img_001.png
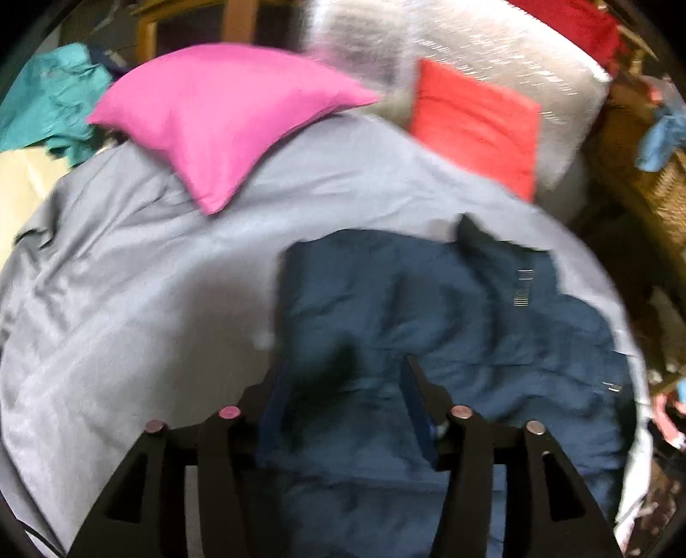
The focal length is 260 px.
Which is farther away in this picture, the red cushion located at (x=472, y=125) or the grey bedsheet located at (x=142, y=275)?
red cushion
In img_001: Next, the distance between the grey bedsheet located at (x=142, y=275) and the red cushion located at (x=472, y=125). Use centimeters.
75.9
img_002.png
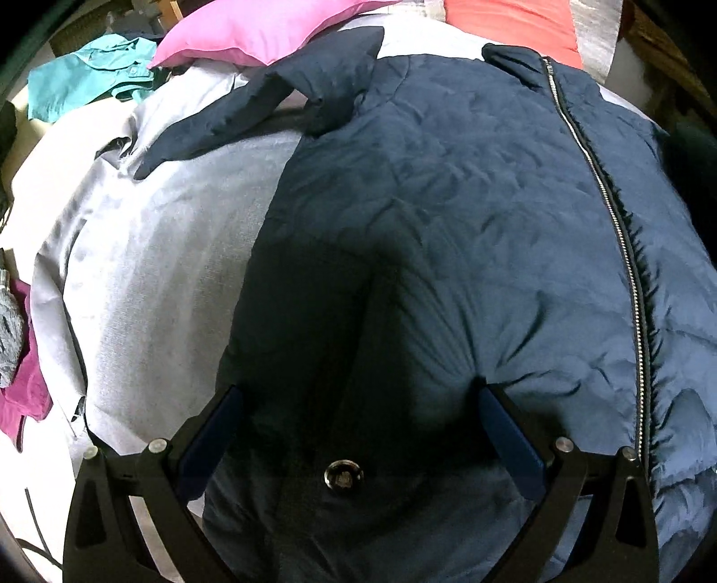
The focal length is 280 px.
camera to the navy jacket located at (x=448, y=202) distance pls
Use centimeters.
12.7
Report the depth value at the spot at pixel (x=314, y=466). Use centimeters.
9.2
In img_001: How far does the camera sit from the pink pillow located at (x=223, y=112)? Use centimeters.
22.2
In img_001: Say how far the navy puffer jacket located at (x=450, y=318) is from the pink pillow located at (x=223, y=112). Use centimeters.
31.6
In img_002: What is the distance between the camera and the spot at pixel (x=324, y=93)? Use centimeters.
14.1
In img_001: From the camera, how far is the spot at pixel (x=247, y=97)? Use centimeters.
23.4
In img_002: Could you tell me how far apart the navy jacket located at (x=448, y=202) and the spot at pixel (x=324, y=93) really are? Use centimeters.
11.3
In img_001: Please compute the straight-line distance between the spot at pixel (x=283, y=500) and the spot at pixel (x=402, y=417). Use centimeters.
9.7
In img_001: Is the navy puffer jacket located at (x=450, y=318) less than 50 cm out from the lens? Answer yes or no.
yes
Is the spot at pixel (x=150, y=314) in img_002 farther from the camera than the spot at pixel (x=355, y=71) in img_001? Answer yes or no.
no
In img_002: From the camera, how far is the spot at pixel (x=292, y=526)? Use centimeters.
8.0
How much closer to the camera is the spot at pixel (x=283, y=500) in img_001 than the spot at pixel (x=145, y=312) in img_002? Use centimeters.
2.9
